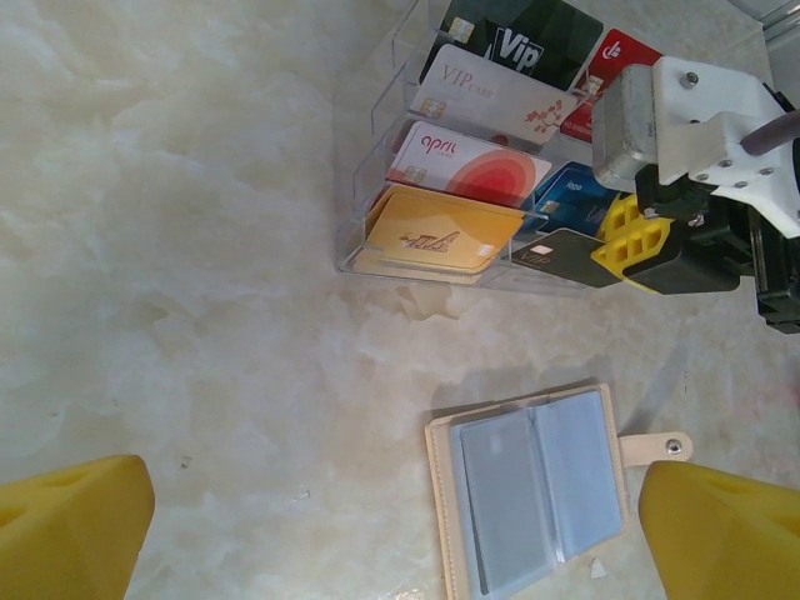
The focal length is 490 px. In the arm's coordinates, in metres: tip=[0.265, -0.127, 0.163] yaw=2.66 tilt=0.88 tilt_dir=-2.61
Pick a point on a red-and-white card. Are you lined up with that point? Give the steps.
Red-and-white card: pixel (620, 50)
Going straight down, the gripper lands at: (211, 453)
Offset right in the picture ~ 0.159 m
Offset up in the picture ~ 0.201 m
Picture right, in the arm's axes = (cos(yaw), sin(yaw)) = (cos(2.66), sin(2.66)) = (-0.886, 0.463)
Picture up, in the arm's axes = (-sin(yaw), cos(yaw)) = (-0.463, -0.886)
Move = offset right * picture right + offset up * picture up = 0.159 * (-0.886, 0.463) + 0.201 * (-0.463, -0.886) = (-0.234, -0.104) m
Target = tip + move = (0.265, -0.127) + (-0.234, -0.104) = (0.031, -0.231) m
Distance to move = sqrt((-0.234)**2 + (-0.104)**2) = 0.256 m
Lined up (within 0.02 m)? 0.256 >= 0.02, so no
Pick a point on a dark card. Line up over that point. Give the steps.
Dark card: pixel (559, 253)
Going straight down, the gripper lands at: (211, 453)
Offset right in the picture ~ 0.174 m
Offset up in the picture ~ 0.112 m
Picture right, in the arm's axes = (cos(yaw), sin(yaw)) = (cos(2.66), sin(2.66)) = (-0.886, 0.463)
Picture up, in the arm's axes = (-sin(yaw), cos(yaw)) = (-0.463, -0.886)
Move = offset right * picture right + offset up * picture up = 0.174 * (-0.886, 0.463) + 0.112 * (-0.463, -0.886) = (-0.206, -0.019) m
Target = tip + move = (0.265, -0.127) + (-0.206, -0.019) = (0.059, -0.146) m
Distance to move = sqrt((-0.206)**2 + (-0.019)**2) = 0.207 m
Lined up before moving (within 0.02 m)? 0.207 >= 0.02, so no
